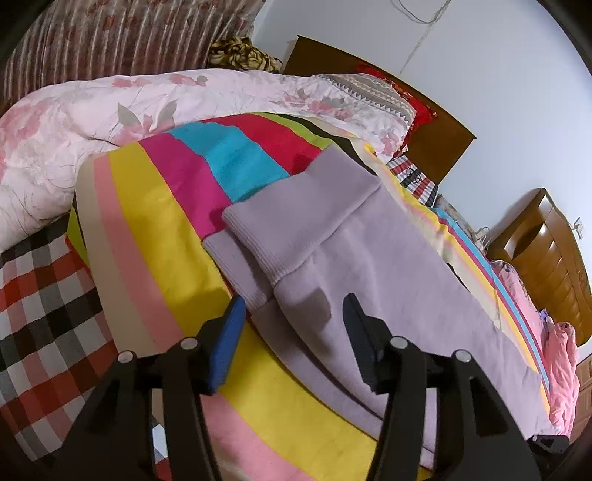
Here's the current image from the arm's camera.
The distance between the lens and the point at column 332, row 75 is 1054 mm.
Depth comparison of the point at column 285, row 194 and the point at column 379, row 336: the farther is the point at column 285, row 194.
The actual distance between the point at column 106, row 260 and the point at column 332, row 75 is close to 1405 mm.
